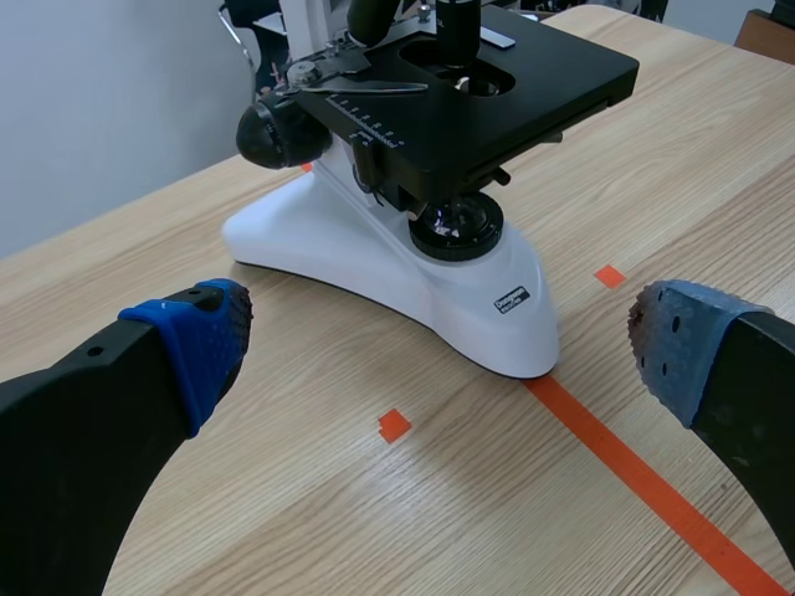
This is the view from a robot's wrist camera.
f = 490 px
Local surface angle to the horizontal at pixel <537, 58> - 1 degree
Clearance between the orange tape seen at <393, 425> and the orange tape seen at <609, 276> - 8 in
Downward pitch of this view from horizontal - 50 degrees
